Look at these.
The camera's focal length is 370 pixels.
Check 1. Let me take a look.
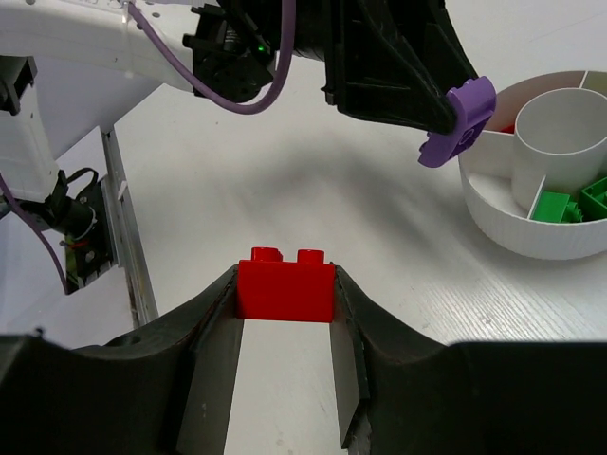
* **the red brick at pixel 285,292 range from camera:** 122 mm
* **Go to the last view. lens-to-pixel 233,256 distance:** 504 mm
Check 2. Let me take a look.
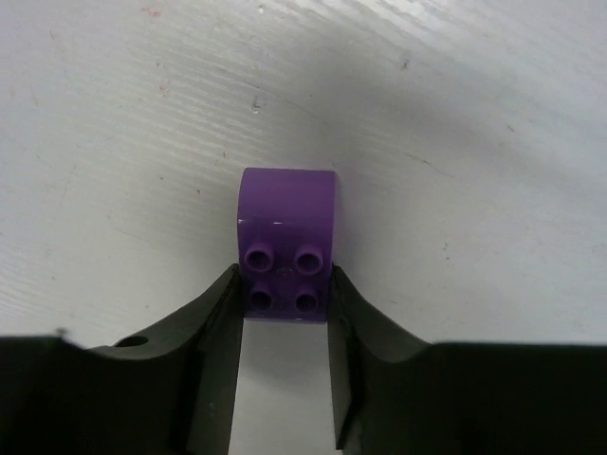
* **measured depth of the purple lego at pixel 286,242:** 121 mm
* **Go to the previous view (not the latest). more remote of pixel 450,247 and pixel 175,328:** pixel 450,247
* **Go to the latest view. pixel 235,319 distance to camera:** 118 mm
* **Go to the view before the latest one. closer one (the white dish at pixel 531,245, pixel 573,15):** the white dish at pixel 531,245
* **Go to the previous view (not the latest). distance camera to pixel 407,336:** 80 mm
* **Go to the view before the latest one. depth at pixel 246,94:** 360 mm
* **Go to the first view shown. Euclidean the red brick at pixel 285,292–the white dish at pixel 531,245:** 267 mm
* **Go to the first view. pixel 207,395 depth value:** 88 mm
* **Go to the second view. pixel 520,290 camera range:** 148 mm
